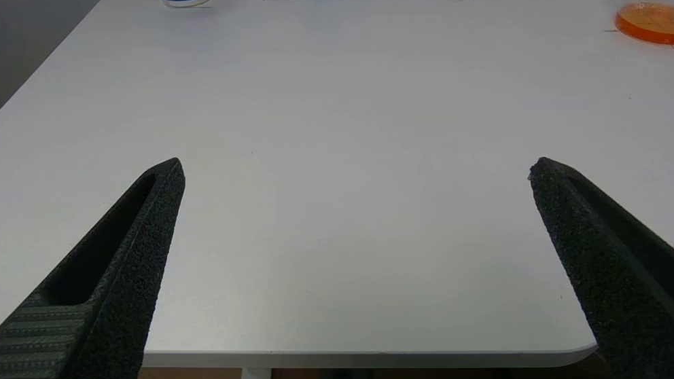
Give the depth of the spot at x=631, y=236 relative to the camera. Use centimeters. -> around 9.1 cm
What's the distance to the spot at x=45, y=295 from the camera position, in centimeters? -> around 7.4 cm
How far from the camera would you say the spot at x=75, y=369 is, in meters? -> around 0.065 m
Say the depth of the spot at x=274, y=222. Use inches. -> around 10.3 in
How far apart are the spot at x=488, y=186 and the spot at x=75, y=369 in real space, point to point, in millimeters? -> around 255 mm
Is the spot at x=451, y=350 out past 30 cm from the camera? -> no
